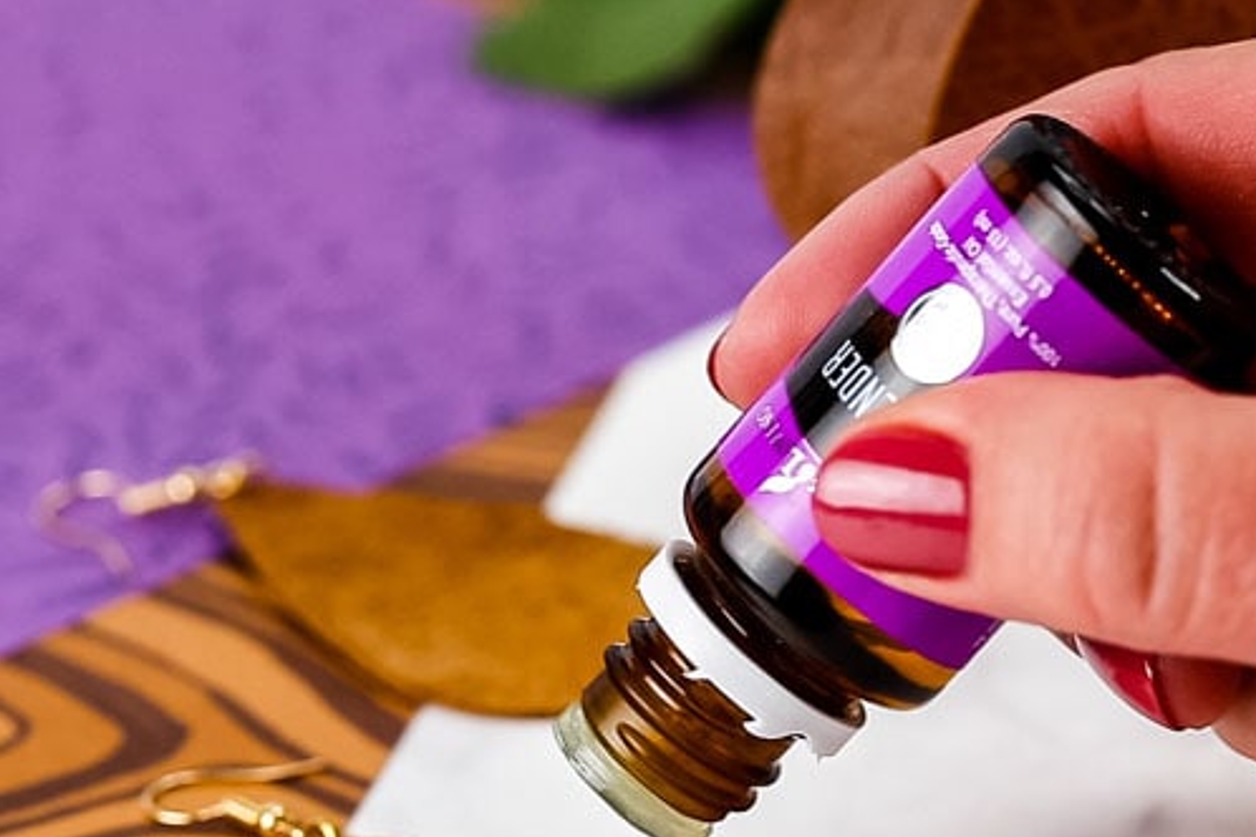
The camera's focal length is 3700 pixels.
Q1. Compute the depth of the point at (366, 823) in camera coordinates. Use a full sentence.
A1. The range from the camera to the point at (366, 823) is 0.317 m.

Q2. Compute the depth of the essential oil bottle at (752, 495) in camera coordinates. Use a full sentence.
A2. The range from the camera to the essential oil bottle at (752, 495) is 0.271 m.

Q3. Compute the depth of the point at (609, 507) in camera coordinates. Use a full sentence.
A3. The range from the camera to the point at (609, 507) is 0.368 m.

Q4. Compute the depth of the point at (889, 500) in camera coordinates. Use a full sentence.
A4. The range from the camera to the point at (889, 500) is 0.257 m.

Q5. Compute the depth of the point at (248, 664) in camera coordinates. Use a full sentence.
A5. The range from the camera to the point at (248, 664) is 0.343 m.

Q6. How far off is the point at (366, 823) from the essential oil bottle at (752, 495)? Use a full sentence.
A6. The vector from the essential oil bottle at (752, 495) to the point at (366, 823) has a length of 0.062 m.

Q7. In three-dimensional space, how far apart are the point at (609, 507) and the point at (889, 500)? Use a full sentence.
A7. The 3D distance between the point at (609, 507) and the point at (889, 500) comes to 0.112 m.

